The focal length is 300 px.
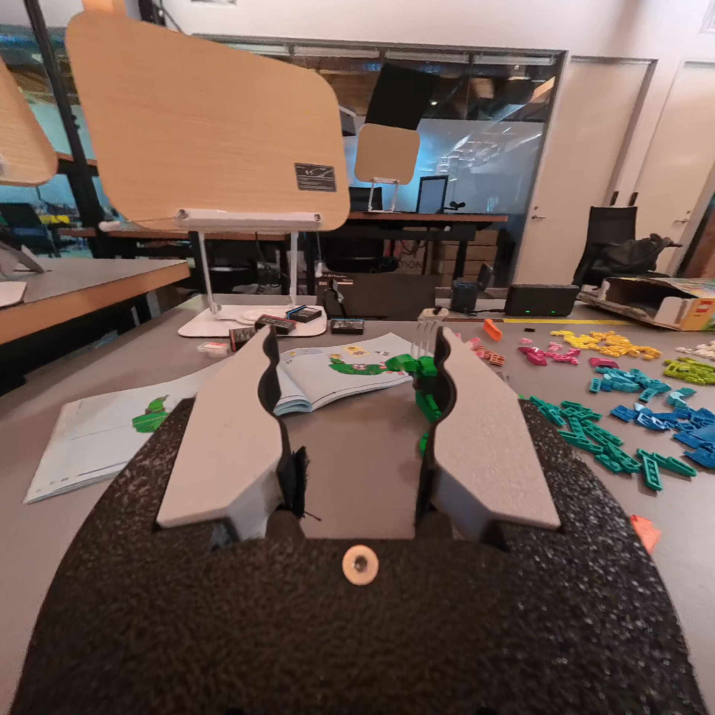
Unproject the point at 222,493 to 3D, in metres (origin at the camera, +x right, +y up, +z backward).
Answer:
(-0.029, -0.029, -0.064)

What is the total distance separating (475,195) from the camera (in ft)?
11.980

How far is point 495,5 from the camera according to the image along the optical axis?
2.885 meters

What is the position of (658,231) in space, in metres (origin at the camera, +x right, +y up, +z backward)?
(3.866, 1.626, -3.857)

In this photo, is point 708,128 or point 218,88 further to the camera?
point 708,128

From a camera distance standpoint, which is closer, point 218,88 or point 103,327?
point 218,88

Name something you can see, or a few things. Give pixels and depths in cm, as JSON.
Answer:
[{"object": "open instruction booklet", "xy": [340, 371], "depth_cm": 34.9}, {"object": "bench", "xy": [348, 464], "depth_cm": 22.6}]

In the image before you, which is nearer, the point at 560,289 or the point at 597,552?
the point at 597,552

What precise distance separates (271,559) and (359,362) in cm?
33.0

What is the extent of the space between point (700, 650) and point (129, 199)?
1.924ft

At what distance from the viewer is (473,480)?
67 millimetres

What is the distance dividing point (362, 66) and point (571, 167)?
8.679 feet

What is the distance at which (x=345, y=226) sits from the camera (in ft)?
5.469

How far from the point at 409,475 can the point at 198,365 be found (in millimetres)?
284

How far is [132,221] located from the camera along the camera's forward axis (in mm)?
371

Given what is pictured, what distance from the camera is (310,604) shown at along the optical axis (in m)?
0.045

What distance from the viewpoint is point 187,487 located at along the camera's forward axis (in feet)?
0.215

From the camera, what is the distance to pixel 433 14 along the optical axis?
2.902 metres
